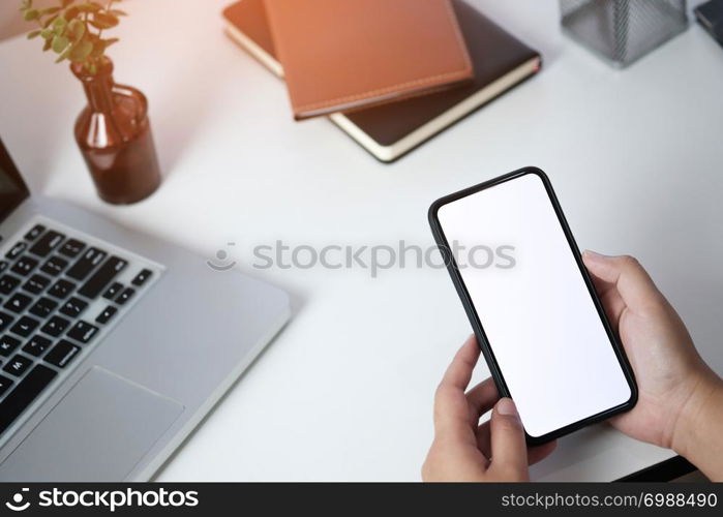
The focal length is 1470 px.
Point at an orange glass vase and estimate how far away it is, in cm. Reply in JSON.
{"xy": [116, 138], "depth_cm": 92.0}
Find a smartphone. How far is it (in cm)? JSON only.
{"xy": [533, 304], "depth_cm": 83.1}
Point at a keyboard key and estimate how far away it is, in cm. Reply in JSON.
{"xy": [102, 277], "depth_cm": 89.5}
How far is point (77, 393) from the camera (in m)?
0.855
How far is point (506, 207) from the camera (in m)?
0.836
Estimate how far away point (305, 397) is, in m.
0.866
